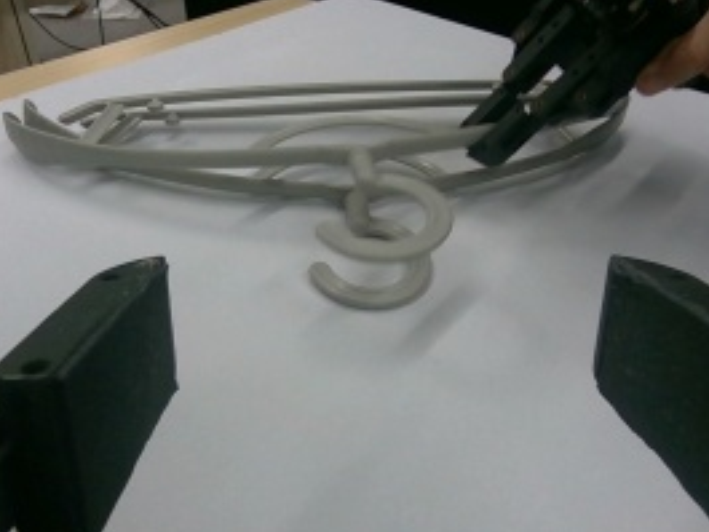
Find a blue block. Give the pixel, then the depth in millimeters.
This photo doesn't show any blue block.

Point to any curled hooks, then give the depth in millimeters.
x=375, y=241, 304 millimetres

